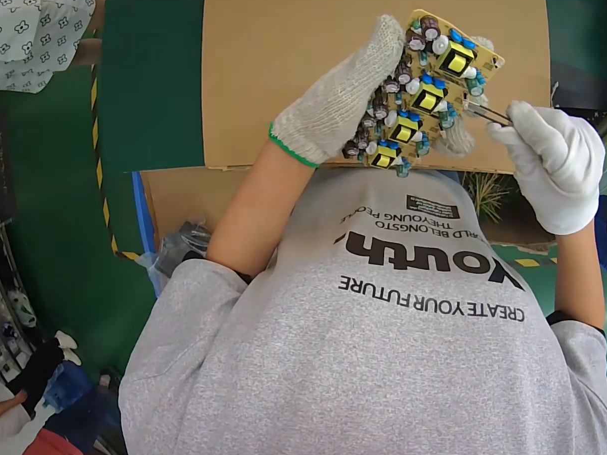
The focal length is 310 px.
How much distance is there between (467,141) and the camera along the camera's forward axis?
190mm

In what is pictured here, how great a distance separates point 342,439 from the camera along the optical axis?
0.134 m

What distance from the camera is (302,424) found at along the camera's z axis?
13.9 cm

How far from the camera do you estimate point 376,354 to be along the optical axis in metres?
0.171

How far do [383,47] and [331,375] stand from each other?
18.2 centimetres

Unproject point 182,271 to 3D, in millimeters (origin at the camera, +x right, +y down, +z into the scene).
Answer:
(-117, 42, 279)

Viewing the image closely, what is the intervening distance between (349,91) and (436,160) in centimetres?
27.0

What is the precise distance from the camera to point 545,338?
16.2cm

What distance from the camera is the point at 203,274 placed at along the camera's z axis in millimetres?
282

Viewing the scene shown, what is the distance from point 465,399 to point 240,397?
0.428ft

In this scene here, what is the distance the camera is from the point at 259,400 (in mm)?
151

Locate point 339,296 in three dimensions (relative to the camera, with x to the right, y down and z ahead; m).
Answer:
(0.023, 0.044, 0.194)

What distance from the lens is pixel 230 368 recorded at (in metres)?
0.166

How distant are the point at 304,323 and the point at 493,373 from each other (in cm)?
12.5

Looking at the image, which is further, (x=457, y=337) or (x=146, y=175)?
(x=146, y=175)

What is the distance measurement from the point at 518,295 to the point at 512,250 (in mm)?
714

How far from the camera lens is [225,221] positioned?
0.293 meters

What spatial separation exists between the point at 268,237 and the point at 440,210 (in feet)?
0.583

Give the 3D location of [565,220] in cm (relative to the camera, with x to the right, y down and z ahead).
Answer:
(20.0, -0.5, 17.5)
